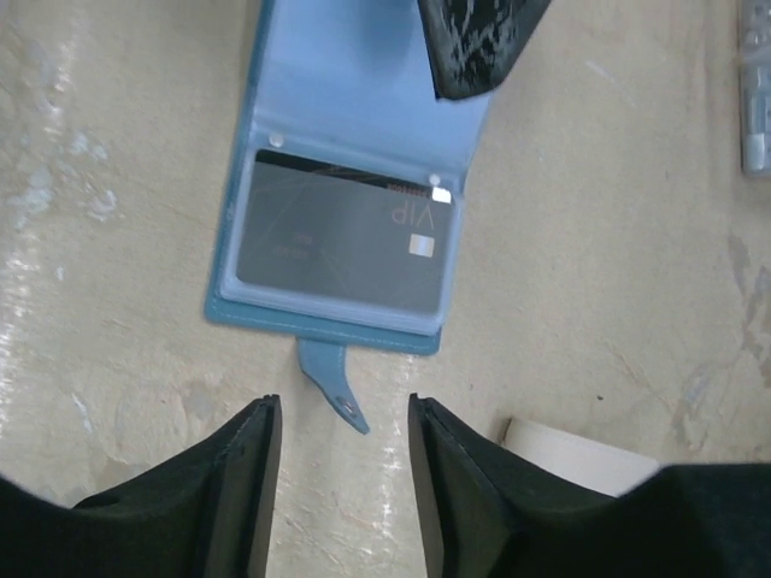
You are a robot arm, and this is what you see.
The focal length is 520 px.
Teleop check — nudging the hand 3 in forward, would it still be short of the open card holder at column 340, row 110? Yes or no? Yes.
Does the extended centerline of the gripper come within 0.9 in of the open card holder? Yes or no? No.
